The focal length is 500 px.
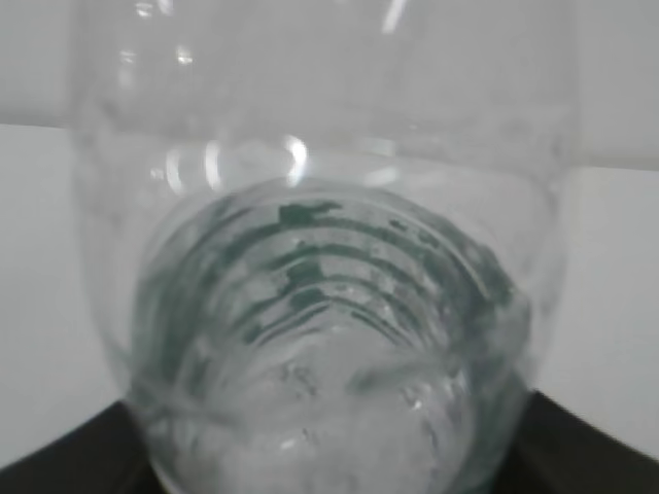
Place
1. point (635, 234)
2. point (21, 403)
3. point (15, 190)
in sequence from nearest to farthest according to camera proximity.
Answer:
point (21, 403) < point (635, 234) < point (15, 190)

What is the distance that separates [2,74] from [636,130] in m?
0.571

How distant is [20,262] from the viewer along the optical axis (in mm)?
334

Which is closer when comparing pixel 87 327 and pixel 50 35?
pixel 87 327

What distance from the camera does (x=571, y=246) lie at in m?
0.312

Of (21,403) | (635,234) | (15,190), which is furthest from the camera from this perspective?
(15,190)

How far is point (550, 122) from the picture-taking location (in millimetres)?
382

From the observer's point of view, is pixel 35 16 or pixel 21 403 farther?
pixel 35 16

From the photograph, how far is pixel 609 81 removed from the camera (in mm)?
360

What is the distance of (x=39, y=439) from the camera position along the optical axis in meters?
0.226

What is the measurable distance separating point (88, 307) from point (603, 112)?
0.373 metres

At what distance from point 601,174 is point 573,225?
0.077 m

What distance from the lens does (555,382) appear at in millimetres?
233

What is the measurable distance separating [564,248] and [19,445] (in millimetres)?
306

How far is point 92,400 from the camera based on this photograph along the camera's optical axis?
24.2cm

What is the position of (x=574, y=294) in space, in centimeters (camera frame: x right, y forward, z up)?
(13.2, 27.8, -3.6)

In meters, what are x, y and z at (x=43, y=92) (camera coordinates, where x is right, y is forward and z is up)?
(-0.285, 0.504, 0.135)

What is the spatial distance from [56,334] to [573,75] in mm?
374

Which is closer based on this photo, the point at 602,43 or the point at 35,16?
the point at 602,43

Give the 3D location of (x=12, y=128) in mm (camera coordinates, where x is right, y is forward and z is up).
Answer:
(-328, 525, 103)

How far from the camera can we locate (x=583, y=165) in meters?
0.393

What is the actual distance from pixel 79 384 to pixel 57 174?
0.812 feet

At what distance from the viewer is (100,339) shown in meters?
0.272
